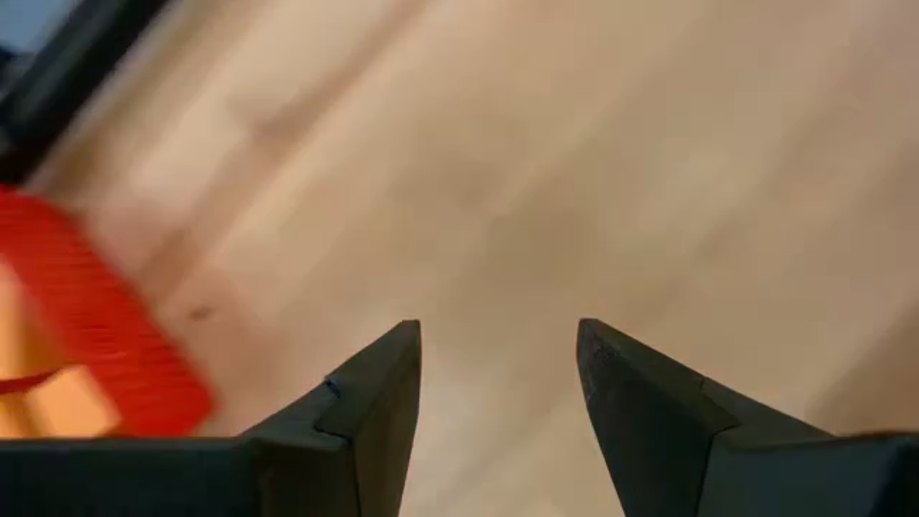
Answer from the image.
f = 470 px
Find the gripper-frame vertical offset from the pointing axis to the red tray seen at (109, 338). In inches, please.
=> It's 1.5 inches down.
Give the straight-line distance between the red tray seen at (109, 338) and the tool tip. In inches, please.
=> Something like 6.9 inches.
